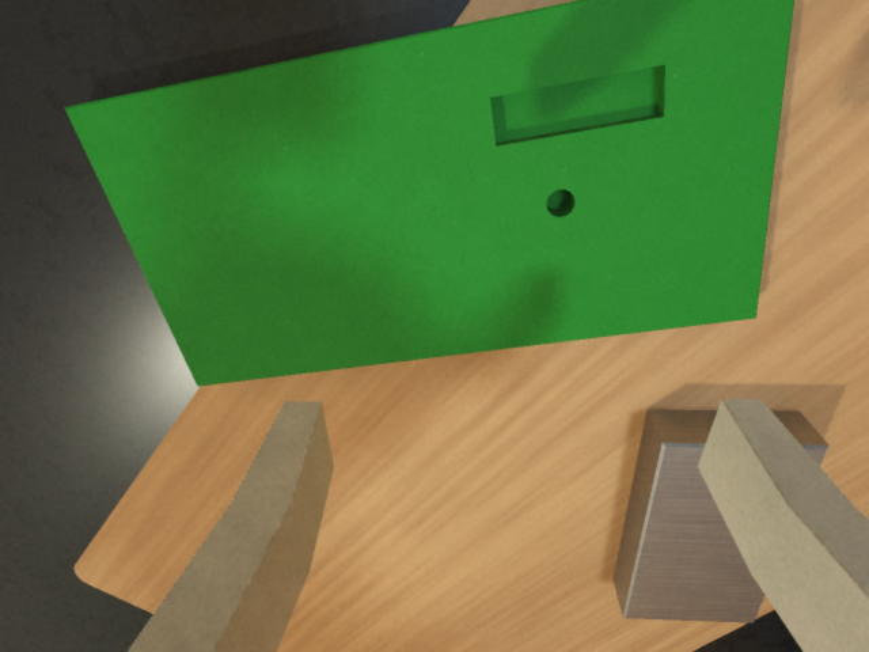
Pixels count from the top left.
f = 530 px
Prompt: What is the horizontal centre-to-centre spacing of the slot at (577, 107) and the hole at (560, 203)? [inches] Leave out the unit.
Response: 0.9

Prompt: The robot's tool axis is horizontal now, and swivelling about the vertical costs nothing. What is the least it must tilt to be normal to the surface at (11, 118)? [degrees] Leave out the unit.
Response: 90

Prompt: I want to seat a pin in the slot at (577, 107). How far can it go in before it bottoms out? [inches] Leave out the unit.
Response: 0.2

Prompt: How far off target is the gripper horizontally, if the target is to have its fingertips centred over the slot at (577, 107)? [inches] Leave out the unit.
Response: 1.8

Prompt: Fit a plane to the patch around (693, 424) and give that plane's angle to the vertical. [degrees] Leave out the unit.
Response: 0

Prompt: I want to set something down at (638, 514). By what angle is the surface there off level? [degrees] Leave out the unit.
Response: 89

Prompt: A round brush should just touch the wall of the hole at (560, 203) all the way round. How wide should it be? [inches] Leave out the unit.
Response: 0.3

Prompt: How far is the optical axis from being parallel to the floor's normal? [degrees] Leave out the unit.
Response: 29

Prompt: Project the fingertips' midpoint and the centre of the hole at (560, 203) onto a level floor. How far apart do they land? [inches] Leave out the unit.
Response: 1.0

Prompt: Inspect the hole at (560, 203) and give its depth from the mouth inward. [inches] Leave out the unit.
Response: 0.3

